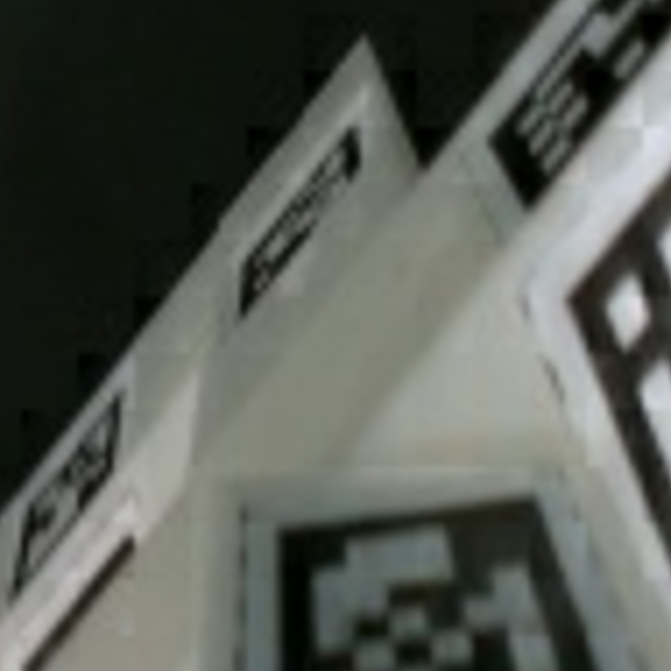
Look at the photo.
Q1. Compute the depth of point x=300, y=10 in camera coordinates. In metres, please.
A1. approx. 0.181m

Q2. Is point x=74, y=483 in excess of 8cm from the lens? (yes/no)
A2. yes

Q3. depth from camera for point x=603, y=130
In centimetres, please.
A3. approx. 10.3cm

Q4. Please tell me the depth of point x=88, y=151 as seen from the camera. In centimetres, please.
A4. approx. 18.4cm

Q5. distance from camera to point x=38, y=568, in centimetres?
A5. approx. 15.9cm

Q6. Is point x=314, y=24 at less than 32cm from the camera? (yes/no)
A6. yes

